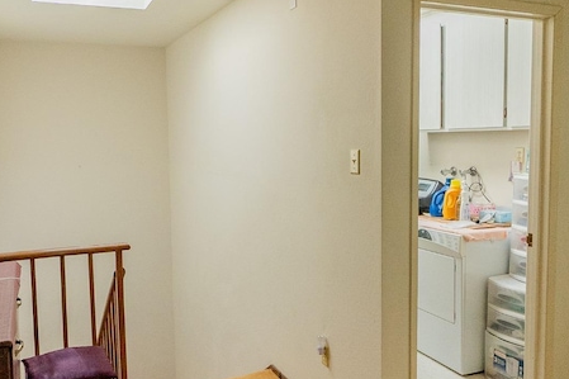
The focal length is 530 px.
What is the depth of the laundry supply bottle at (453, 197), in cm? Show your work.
Edges: (454, 178), (450, 220)
Physical size ≈ 31.0 cm
Size in pixels = sqrt((454 - 450)^2 + (220 - 178)^2) = 42 px
Depth = focal length * physical size / size in pixels = 530 * 31.0 / 42 = 391.2 cm
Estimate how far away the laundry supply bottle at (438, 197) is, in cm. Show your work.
Edges: (446, 178), (436, 217)
Physical size ≈ 30.8 cm
Size in pixels = sqrt((446 - 436)^2 + (217 - 178)^2) = 40 px
Depth = focal length * physical size / size in pixels = 530 * 30.8 / 40 = 408.1 cm
